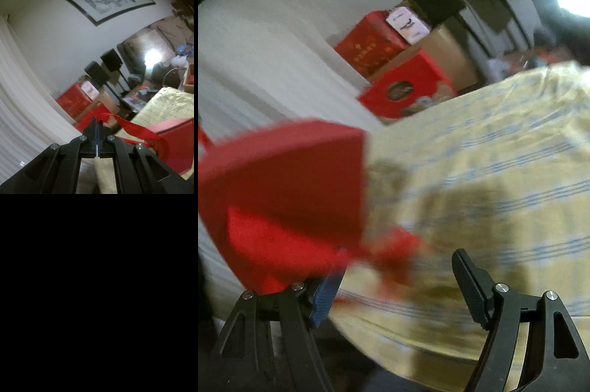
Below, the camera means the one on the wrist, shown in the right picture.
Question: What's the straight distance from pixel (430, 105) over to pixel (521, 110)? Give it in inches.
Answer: Best guess: 21.7 inches.

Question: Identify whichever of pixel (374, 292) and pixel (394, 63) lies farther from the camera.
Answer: That's pixel (394, 63).

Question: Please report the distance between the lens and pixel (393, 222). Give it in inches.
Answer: Somewhere near 8.3 inches.

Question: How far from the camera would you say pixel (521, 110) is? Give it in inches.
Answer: It's about 6.1 inches away.

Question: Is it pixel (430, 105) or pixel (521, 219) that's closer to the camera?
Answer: Pixel (521, 219) is in front.

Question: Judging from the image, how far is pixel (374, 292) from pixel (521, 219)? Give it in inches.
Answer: The distance is about 6.1 inches.

